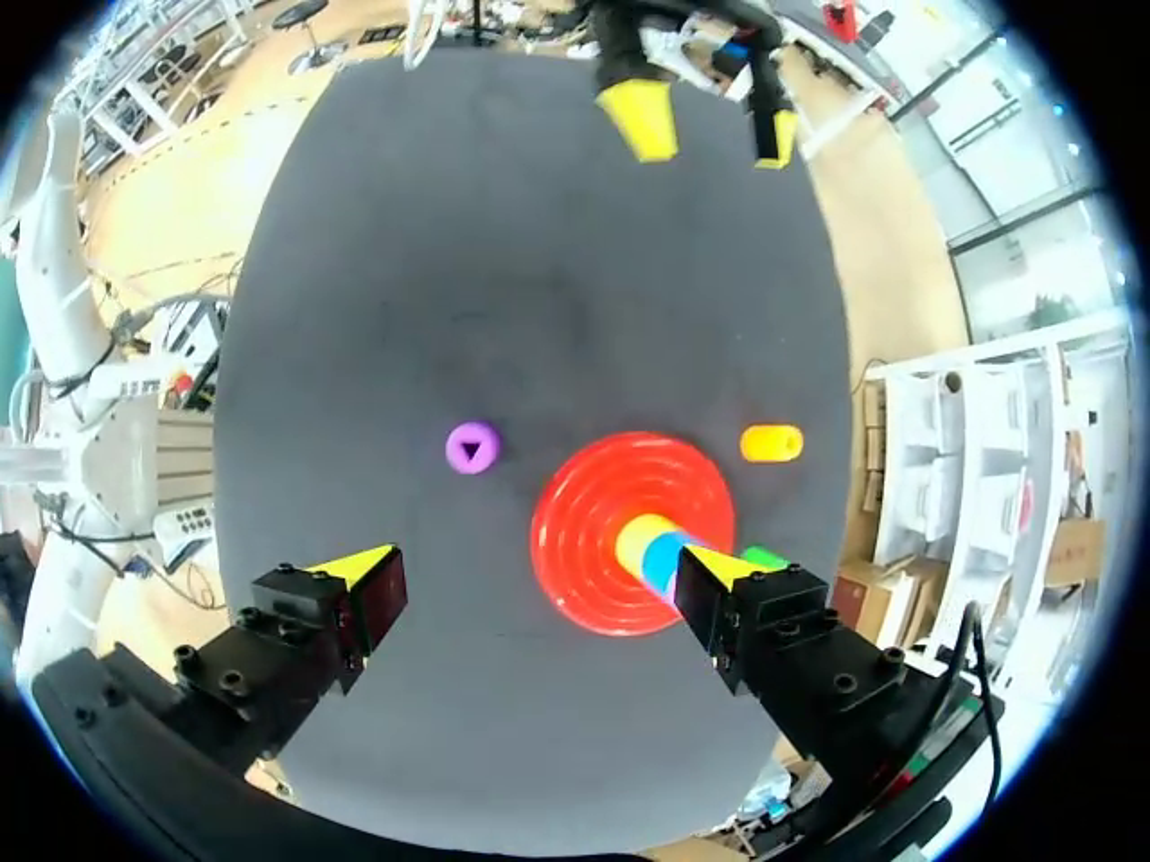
Measured across, the purple cylinder at [469, 449] comes to 34 millimetres.
The scene depth at the purple cylinder at [469, 449] is 239 millimetres.
